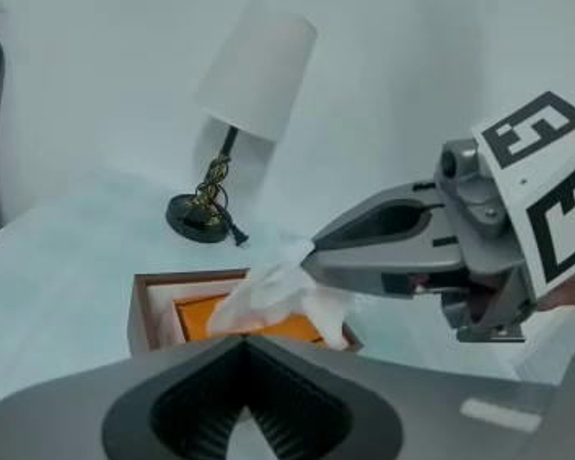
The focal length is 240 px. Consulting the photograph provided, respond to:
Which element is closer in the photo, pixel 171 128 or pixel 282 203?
pixel 171 128

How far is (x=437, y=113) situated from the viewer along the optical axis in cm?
47.4

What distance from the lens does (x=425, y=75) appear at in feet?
1.429

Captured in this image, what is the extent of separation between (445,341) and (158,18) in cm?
90.6

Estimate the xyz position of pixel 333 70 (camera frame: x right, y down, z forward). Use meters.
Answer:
(0.097, -0.307, 0.430)

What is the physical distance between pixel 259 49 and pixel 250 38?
0.021 meters

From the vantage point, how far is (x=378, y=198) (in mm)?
192

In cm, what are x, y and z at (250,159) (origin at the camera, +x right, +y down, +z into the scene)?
(-7.7, -15.0, 50.1)

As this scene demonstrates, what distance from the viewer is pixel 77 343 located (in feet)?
0.589

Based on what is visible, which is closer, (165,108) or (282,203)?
(165,108)

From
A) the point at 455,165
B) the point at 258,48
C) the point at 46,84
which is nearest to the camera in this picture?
the point at 455,165

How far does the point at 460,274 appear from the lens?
128 mm

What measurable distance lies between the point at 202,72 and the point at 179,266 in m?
0.366

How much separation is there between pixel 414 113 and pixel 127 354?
632 mm

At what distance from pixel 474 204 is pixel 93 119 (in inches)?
25.00

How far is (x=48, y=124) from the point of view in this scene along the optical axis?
0.385 meters

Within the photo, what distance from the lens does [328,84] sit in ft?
1.448

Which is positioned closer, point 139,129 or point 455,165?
point 455,165

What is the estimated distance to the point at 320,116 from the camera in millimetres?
471

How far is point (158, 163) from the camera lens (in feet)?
1.565

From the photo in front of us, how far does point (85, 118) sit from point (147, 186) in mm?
220

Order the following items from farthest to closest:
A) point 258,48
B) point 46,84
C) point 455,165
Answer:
point 46,84, point 258,48, point 455,165

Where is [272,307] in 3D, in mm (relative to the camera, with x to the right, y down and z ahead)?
(-10, 56, 173)
